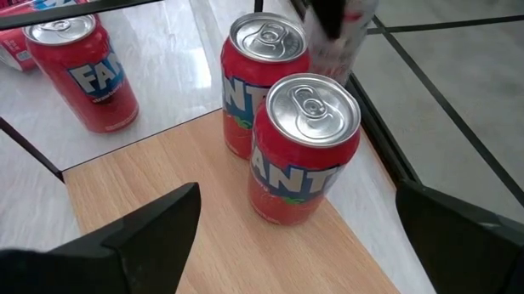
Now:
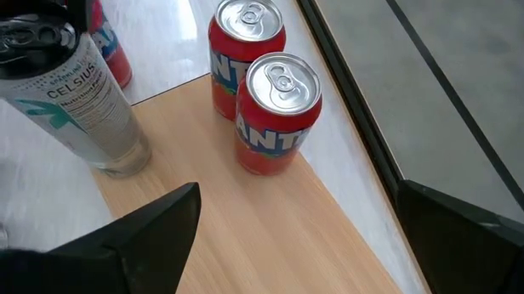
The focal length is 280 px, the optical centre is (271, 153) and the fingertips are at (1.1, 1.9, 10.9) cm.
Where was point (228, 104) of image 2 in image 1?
[242, 139]
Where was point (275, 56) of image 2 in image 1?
[300, 78]
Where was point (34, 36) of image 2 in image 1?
out of view
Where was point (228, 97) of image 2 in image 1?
[242, 131]
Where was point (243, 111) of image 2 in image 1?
[262, 144]
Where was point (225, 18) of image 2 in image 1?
[241, 38]
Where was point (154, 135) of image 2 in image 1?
[155, 175]
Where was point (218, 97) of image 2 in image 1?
[230, 132]
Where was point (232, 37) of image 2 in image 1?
[249, 57]
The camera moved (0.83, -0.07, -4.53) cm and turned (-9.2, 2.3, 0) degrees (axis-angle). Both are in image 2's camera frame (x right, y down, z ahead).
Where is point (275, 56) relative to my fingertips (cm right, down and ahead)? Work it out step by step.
In image 1: (300, 78)
Lens distortion: small
Without the rotation = (300, 78) rotated by (9.2, -2.3, 0) degrees = (290, 28)
Disparity in y = 28 - 56 = -28 px
Pixels from centre = 28 - 153 = -125 px
Depth = (focal length * move down - pixels from centre * move ahead) / disparity = (280 * (-0.07) - (-125) * (-4.53)) / (-28) = (-19.6 - 566.25) / (-28) = -585.85 / (-28) = 20.9 cm
Right of the camera = (x - centre x) * depth / focal length = (275 - 271) * 20.9 / 280 = 0.3 cm
Down from the camera = (y - centre y) * depth / focal length = (56 - 153) * 20.9 / 280 = -7.2 cm
Offset = (right, down, depth) - fingertips = (0.3, -7.2, 20.9) - (1.1, 1.9, 10.9) = (-0.8, -9.1, 10.0) cm
Between the fingers? no
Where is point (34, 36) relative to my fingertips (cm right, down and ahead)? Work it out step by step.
In image 1: out of view, so can't triangulate
Depth by eye ~ 14.1 cm
Right of the camera ~ -12.1 cm
Down from the camera ~ -6.0 cm
Offset = (right, down, depth) - fingertips = (-12.1, -6.0, 14.1) - (1.1, 1.9, 10.9) = (-13.2, -7.9, 3.2) cm
Between the fingers? no
